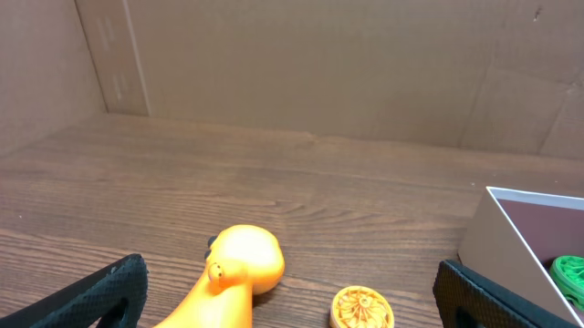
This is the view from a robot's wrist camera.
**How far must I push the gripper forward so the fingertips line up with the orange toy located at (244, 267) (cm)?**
about 10.3 cm

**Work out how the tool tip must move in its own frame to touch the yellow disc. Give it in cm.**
5.7 cm right / 14.5 cm down / 10.1 cm forward

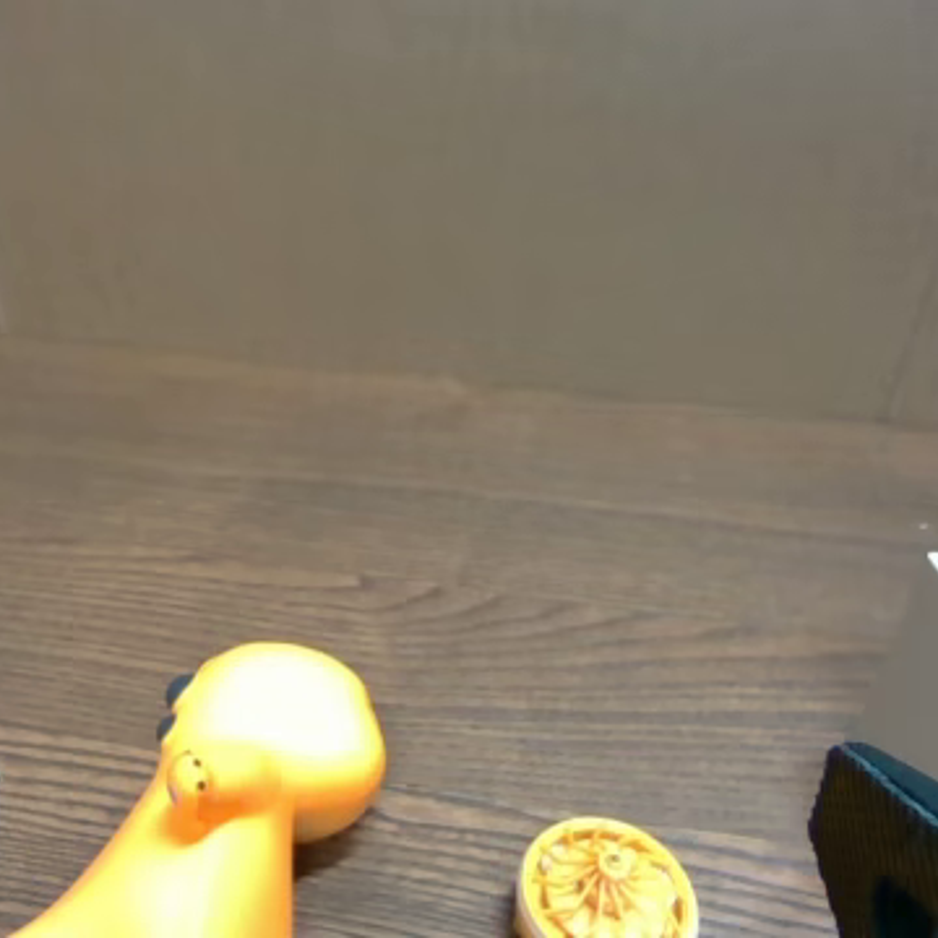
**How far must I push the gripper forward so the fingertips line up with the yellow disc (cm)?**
about 10.0 cm

